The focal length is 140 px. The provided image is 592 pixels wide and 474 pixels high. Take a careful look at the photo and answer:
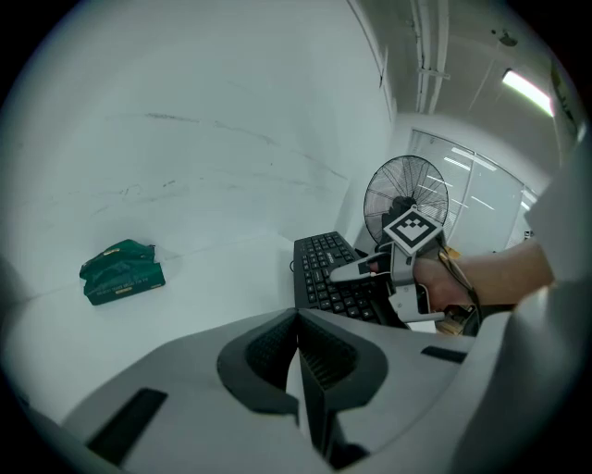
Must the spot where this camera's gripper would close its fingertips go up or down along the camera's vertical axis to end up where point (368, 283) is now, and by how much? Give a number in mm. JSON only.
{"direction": "down", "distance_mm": 26}

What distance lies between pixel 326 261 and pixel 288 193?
12.70 inches

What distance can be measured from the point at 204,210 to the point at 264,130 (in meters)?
0.268

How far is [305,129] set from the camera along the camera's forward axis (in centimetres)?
43.0

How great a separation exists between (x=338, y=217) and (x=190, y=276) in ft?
3.281

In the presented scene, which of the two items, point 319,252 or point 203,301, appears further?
point 319,252

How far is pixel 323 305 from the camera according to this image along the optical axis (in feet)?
0.707

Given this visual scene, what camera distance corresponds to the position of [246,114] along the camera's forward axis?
0.269 m

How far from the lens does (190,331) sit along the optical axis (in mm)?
170

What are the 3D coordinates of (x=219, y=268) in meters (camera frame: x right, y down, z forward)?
(-0.184, 0.076, 0.313)

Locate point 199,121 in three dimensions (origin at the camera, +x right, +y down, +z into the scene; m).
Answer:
(-0.199, -0.242, 0.206)

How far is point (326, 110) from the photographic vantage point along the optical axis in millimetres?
458

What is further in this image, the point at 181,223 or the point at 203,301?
the point at 181,223

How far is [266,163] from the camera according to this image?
0.387 meters

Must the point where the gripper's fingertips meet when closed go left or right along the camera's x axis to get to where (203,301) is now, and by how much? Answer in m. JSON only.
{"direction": "left", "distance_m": 0.184}

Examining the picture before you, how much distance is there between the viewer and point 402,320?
141 millimetres

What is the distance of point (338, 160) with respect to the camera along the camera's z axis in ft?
2.282

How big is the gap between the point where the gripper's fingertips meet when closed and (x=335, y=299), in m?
0.133

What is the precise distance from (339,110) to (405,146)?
1.926 meters

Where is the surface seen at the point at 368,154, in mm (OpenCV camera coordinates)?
(652, -744, 1048)

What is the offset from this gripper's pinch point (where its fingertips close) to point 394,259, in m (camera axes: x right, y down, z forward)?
(0.132, -0.023, 0.062)

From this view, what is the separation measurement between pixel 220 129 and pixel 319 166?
45.1cm

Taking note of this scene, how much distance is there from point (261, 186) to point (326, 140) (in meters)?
0.390

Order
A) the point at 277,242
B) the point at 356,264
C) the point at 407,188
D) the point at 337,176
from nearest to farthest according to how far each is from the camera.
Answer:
the point at 356,264 < the point at 277,242 < the point at 337,176 < the point at 407,188

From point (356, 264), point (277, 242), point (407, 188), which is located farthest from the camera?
point (407, 188)

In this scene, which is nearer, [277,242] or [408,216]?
[408,216]

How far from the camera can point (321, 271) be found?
0.282m
